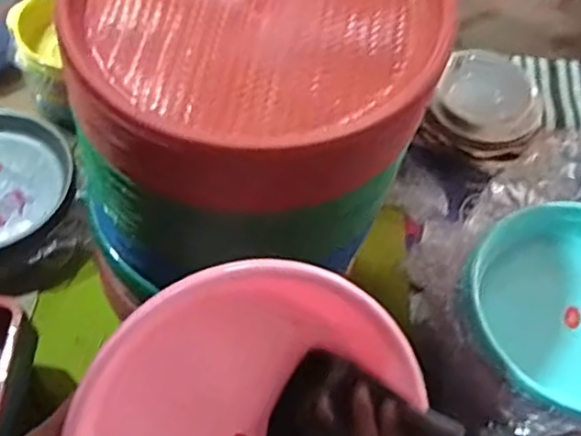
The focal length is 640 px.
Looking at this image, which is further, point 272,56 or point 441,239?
point 441,239

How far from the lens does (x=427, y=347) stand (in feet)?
3.136

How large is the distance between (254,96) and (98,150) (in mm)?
171

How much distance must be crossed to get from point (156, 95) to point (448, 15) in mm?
290

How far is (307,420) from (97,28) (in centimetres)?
43.2

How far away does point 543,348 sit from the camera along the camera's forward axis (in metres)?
0.902

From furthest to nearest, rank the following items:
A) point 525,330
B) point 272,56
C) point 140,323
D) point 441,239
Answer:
point 441,239, point 525,330, point 272,56, point 140,323

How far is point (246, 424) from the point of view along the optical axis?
0.505m

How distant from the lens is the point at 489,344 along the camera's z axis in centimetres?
83.3

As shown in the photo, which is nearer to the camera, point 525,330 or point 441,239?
point 525,330

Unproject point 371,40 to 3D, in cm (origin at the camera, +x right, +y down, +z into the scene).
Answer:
(7.2, -17.3, 68.1)

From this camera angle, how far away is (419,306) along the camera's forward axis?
1.023 metres

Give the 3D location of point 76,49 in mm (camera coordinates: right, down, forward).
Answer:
(-209, -164, 607)

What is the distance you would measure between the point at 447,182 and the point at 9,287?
2.557 feet

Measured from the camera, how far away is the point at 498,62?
1258 millimetres

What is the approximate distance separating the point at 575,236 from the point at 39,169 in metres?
0.790

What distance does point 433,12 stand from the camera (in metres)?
0.686

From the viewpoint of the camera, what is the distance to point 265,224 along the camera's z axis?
2.493 ft

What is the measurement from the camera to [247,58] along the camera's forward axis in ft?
2.151

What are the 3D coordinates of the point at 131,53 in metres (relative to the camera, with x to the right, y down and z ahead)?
(-0.163, -0.164, 0.640)

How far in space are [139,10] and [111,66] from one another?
8.1 centimetres

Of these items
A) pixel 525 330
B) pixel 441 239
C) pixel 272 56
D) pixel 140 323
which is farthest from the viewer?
pixel 441 239
